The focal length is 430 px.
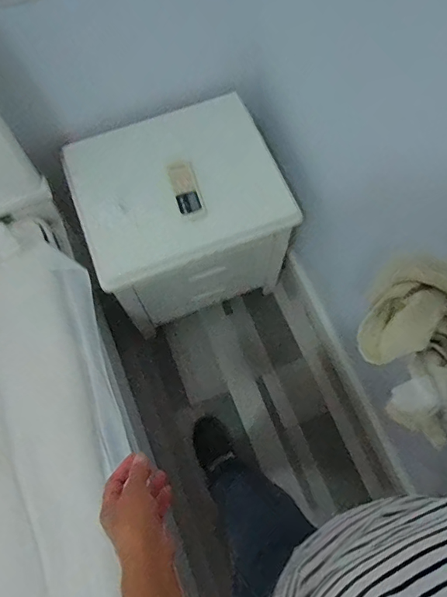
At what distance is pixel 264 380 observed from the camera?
4.520ft

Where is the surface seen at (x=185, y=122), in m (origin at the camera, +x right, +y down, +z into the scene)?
(-0.088, -0.404, 1.000)

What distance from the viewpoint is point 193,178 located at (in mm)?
962

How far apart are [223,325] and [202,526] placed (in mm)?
579

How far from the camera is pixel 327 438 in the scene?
4.357 ft

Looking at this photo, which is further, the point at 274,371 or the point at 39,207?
the point at 274,371

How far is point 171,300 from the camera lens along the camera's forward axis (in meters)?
1.257

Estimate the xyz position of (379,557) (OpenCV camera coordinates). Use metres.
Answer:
(0.094, 0.156, 0.262)

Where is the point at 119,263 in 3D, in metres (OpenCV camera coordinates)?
(-0.219, -0.073, 0.919)

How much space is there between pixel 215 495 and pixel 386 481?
0.502m

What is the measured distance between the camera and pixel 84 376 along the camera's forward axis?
0.855 meters

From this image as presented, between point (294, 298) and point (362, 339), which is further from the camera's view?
point (294, 298)

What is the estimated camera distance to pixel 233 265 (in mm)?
1410

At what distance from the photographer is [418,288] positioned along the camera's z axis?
43.7 centimetres

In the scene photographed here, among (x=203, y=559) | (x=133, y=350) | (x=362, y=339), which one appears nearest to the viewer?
(x=362, y=339)

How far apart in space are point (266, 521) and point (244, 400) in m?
0.336

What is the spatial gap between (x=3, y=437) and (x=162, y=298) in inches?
22.19

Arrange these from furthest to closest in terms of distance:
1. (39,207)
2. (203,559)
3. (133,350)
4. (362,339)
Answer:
1. (133,350)
2. (203,559)
3. (39,207)
4. (362,339)

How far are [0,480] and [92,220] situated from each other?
51.9 centimetres

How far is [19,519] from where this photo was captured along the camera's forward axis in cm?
75.4

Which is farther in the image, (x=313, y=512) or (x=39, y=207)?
(x=313, y=512)

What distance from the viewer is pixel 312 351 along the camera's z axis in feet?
4.584

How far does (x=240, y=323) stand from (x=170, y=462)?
475 mm
